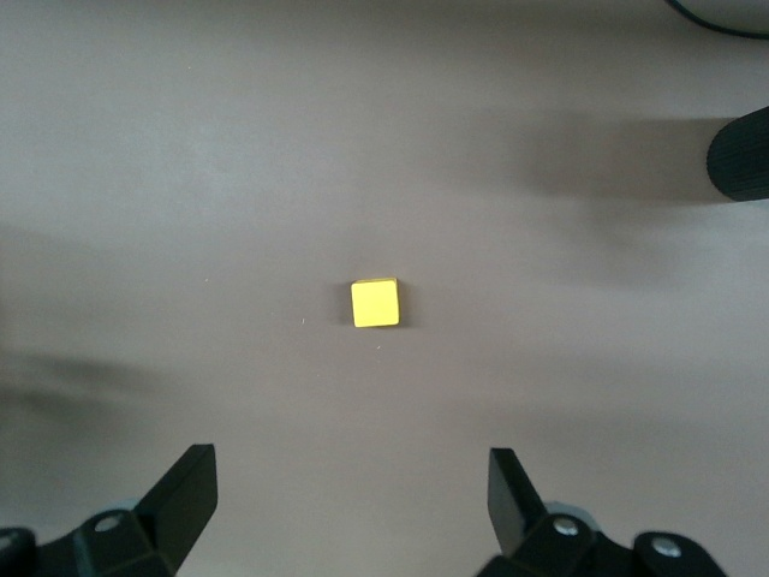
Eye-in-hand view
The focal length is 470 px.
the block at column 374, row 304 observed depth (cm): 52
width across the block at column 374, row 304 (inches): 2
